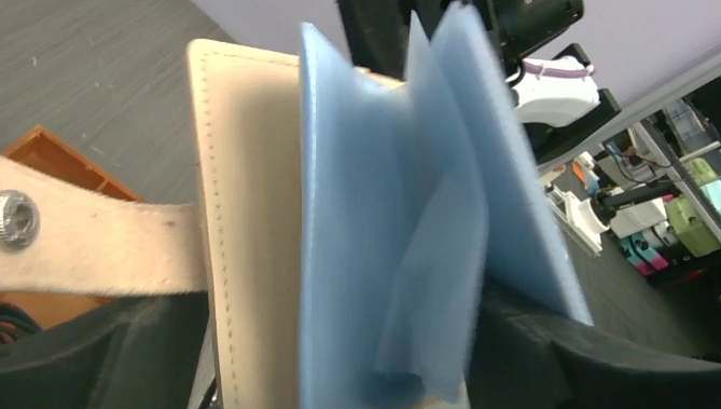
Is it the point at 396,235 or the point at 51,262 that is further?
the point at 396,235

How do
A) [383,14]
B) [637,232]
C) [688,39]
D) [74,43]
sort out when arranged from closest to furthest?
[383,14], [74,43], [688,39], [637,232]

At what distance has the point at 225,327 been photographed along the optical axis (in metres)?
0.104

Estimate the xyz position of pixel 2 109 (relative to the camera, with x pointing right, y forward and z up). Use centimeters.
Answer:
(-39.9, 49.5, 10.6)

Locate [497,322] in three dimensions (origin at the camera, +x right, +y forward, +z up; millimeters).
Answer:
(31, 106, -26)

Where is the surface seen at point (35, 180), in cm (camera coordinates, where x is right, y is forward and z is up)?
(-6.2, 8.5, 0.5)

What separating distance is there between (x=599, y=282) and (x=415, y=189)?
408.7cm

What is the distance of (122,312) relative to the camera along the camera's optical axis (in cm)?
9.4

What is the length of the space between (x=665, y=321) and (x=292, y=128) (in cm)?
513.2

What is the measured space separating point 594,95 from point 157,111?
54.8 cm

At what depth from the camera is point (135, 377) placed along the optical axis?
0.091 m

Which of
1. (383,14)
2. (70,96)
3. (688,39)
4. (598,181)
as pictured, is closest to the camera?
(383,14)

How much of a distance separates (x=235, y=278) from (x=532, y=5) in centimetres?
25.6

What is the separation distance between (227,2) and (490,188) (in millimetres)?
828

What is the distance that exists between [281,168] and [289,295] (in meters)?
0.031

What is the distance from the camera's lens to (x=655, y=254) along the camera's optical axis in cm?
425.2

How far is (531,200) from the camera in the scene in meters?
0.098

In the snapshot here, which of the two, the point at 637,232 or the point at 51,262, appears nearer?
the point at 51,262

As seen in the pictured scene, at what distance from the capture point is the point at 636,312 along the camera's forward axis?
389.8 cm

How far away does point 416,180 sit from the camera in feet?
0.396

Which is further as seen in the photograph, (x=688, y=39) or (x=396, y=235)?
(x=688, y=39)

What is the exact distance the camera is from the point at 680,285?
4.457 metres

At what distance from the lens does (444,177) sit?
0.113 meters
